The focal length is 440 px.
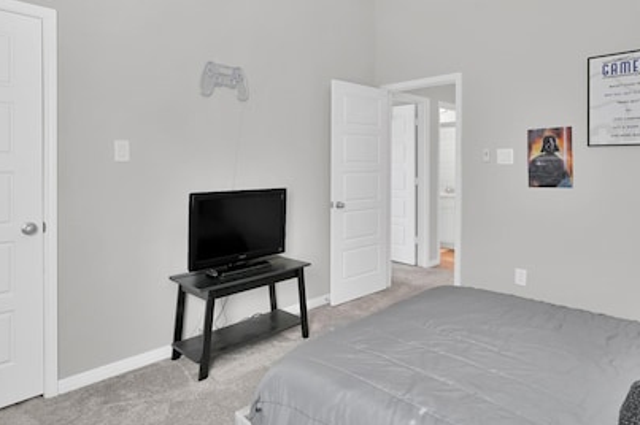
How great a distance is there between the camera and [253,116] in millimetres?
3439

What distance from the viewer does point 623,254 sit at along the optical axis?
10.3 ft

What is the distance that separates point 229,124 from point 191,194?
2.21ft

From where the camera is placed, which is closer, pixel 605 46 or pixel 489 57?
pixel 605 46

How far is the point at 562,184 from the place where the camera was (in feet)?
11.0

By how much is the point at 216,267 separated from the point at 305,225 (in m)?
1.09

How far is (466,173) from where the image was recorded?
3893 millimetres

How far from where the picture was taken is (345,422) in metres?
1.44

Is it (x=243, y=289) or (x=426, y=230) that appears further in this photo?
(x=426, y=230)

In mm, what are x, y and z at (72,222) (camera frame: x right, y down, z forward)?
(-1450, 49, 2589)

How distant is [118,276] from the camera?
2.82 metres

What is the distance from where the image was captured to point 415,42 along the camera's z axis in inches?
164

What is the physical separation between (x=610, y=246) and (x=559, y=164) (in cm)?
69

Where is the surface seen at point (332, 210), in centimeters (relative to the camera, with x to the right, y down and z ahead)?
(12, -4, 405)

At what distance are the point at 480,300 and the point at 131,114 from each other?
2.35 m

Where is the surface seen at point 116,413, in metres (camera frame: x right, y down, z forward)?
(-1.07, 1.04, 2.42)

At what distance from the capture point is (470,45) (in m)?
3.76

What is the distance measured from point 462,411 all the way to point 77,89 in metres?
2.55

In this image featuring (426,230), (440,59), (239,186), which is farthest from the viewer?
(426,230)

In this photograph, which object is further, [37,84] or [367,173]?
[367,173]

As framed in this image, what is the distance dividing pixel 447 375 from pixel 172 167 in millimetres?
2216

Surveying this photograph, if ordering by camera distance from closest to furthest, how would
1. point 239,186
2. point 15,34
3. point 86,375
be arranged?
point 15,34, point 86,375, point 239,186

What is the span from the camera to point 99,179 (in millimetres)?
2669
